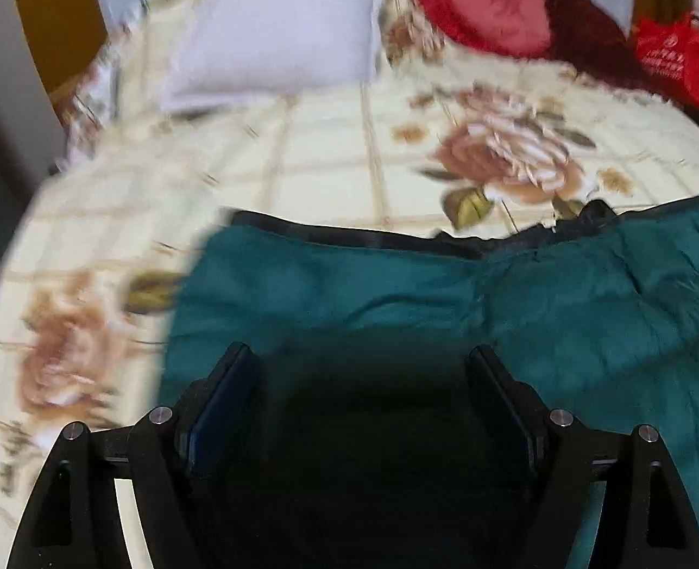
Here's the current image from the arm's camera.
Find the distance between the white pillow seen at x=283, y=31 and the camera. Report lengths in mm. Answer in a sentence. That's 425 mm.
Depth estimate for the floral bedspread seen at x=321, y=150, please. Report lengths in mm. Tell me briefly. Estimated at 339 mm.
